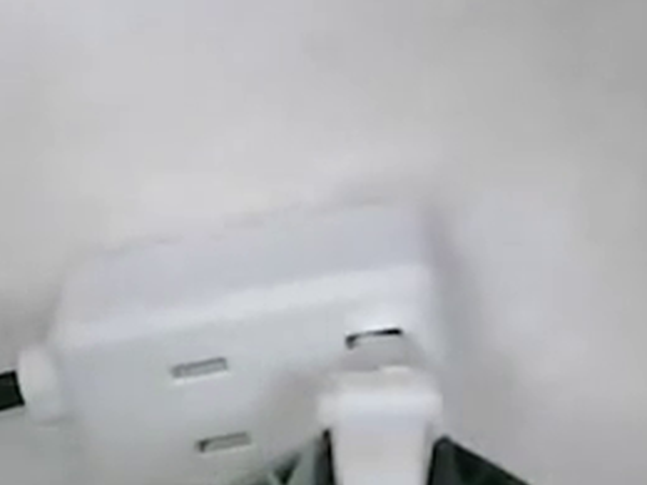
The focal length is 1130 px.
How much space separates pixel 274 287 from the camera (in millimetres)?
141

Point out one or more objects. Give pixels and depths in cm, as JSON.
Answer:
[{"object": "white outlet socket", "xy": [250, 334], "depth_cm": 14.3}]

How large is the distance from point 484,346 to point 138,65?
62 millimetres

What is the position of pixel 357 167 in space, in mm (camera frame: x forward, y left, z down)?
(145, -4, -10)

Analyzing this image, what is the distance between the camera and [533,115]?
14.2 centimetres

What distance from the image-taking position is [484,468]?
0.402ft

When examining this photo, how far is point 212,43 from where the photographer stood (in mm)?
136

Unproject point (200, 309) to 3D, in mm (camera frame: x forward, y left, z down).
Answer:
(142, 15, 8)

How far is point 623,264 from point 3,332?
85 millimetres

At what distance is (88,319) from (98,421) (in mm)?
15

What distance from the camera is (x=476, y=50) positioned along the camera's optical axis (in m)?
0.138

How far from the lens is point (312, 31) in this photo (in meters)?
0.136

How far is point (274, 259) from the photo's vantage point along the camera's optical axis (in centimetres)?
14.4

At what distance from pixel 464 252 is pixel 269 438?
36 mm

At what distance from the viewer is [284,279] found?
0.466 feet
